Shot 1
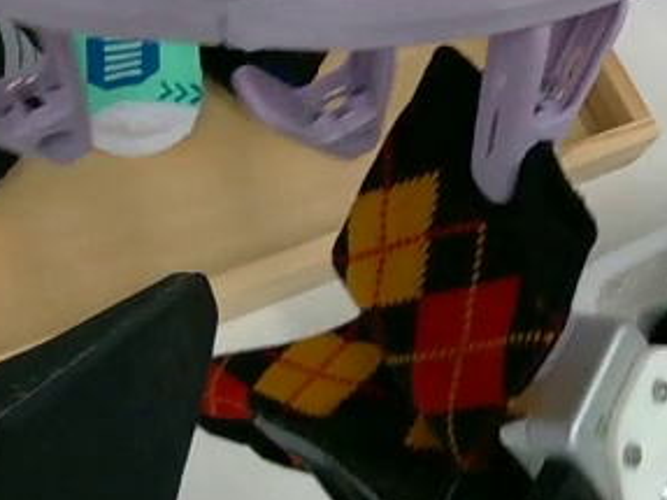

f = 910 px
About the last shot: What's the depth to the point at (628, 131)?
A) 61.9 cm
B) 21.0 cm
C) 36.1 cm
A
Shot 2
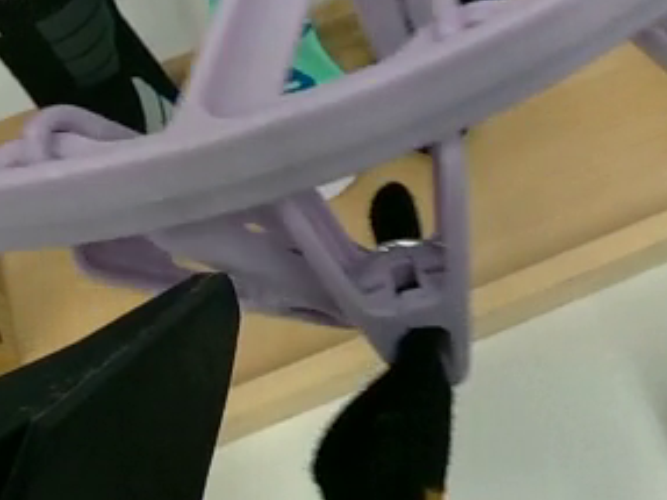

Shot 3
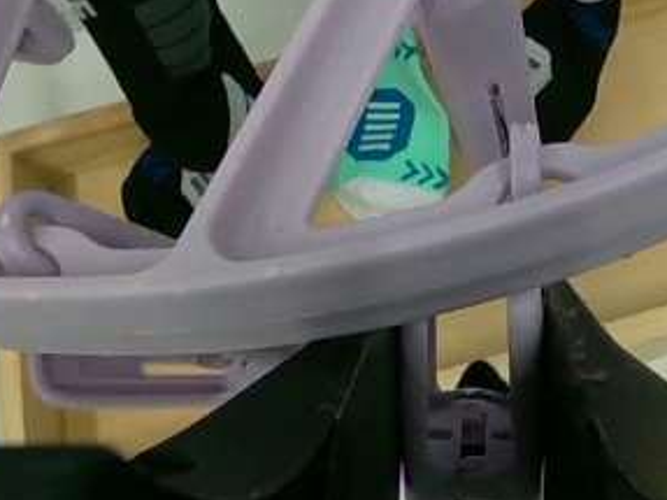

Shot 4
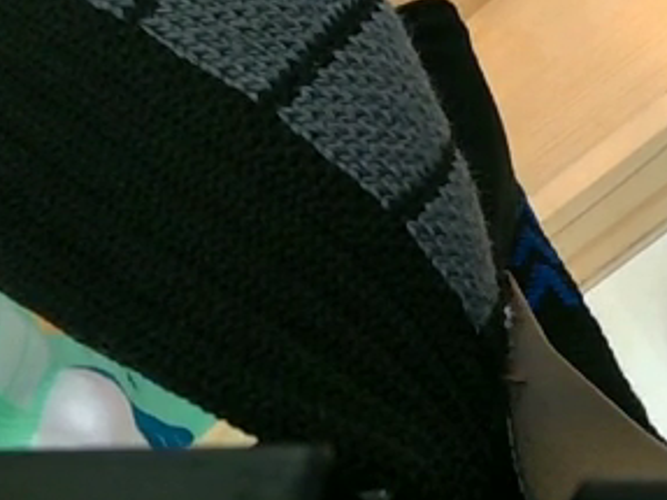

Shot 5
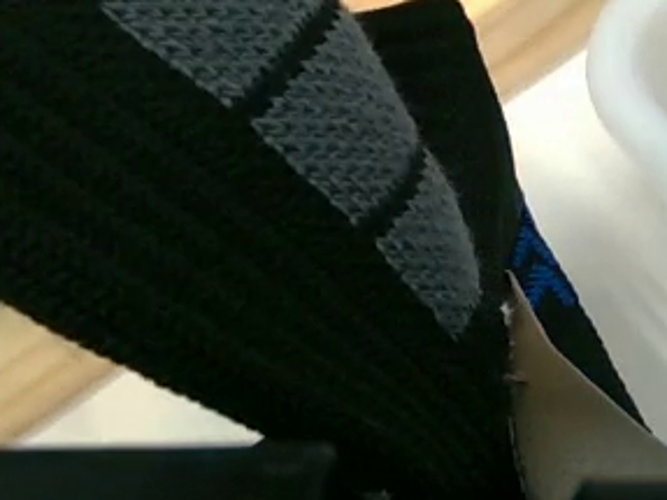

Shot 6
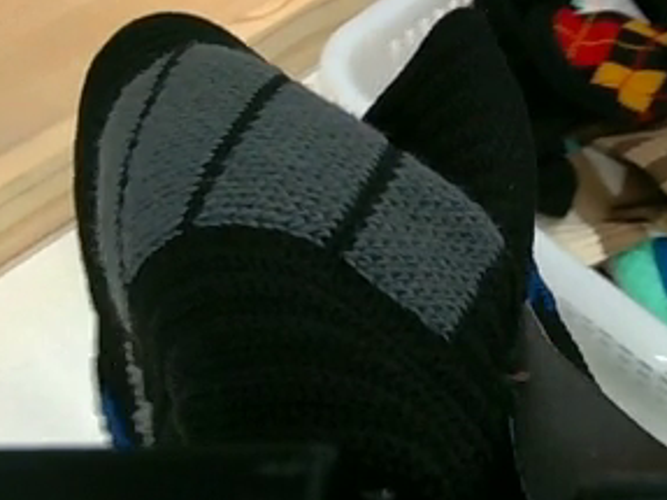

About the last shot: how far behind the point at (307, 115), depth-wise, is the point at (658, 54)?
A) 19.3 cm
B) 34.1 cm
B
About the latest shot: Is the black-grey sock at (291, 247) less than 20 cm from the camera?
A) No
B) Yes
B
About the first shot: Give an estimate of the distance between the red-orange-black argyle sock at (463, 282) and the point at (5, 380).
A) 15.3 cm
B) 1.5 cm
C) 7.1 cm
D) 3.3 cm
A
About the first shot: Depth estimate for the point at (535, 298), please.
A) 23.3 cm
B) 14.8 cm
A
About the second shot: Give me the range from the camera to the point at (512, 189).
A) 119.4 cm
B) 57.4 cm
B
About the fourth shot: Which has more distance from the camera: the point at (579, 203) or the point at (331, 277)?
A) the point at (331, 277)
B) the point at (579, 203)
B
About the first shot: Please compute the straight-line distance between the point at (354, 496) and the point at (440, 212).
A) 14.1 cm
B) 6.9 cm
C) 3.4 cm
A
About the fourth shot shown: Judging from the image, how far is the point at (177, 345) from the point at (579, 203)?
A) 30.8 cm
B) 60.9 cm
A
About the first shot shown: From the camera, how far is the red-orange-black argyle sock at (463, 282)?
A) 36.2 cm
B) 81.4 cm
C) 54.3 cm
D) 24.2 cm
D
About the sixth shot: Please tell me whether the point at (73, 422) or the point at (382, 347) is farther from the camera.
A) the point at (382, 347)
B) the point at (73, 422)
B
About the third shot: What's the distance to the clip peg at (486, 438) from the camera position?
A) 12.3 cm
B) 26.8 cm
A
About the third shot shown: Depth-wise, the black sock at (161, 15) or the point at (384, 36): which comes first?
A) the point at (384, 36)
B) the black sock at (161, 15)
A
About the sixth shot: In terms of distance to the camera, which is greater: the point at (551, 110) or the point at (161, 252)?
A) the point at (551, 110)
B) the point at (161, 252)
A
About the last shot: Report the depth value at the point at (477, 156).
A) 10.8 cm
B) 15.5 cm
A
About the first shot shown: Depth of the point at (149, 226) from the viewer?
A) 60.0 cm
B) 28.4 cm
A
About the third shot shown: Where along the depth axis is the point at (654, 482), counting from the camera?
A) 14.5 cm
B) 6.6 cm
B
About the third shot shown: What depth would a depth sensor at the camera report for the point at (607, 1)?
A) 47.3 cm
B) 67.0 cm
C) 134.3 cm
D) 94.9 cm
A
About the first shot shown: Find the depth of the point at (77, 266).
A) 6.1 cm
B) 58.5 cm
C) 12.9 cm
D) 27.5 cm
B
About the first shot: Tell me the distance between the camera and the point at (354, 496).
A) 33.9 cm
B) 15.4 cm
A
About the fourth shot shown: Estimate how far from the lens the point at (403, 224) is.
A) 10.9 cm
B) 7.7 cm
B
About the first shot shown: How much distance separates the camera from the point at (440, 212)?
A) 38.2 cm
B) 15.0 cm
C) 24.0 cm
C
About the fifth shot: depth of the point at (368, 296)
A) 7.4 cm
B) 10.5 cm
A
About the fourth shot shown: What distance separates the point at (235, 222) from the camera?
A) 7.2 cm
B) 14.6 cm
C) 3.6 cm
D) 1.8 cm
A
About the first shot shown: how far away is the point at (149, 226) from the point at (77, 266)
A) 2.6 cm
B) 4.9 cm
B
